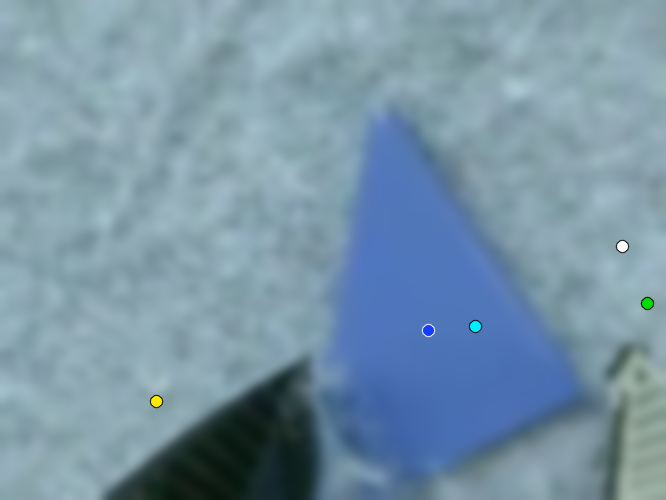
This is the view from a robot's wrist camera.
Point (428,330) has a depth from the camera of 0.11 m.
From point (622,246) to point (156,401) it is 0.07 m.
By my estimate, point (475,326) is 0.11 m from the camera.
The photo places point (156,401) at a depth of 0.13 m.
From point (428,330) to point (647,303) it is 0.03 m.
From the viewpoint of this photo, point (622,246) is 0.12 m away.
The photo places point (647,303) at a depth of 0.12 m.
